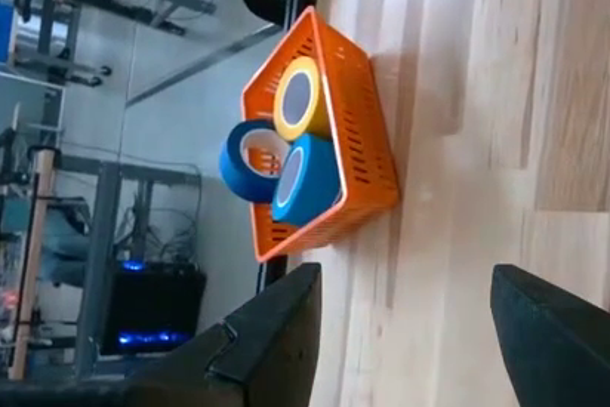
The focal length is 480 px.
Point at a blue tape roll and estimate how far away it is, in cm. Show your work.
Pixel: (310, 182)
Endpoints: (296, 224), (324, 141)
Span in the image = √((324 − 296)² + (224 − 141)²) = 88 px
Real span ≈ 5.7 cm
Depth = focal length × real span / span in the image = 480 × 5.7 / 88 = 31.1 cm
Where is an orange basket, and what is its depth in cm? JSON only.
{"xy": [313, 39], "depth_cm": 35.0}
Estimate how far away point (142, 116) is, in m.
3.998
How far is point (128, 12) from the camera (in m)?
3.190
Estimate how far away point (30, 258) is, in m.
2.393
